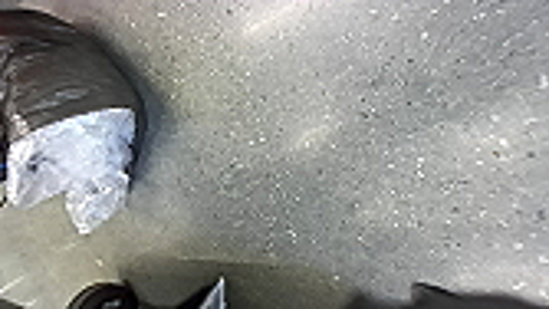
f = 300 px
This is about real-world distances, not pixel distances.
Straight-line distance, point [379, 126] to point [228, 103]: 18.7 cm.
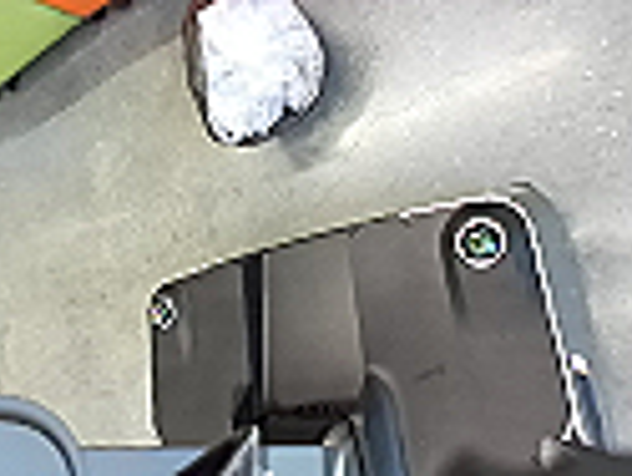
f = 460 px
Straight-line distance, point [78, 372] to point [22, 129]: 82.8 cm.
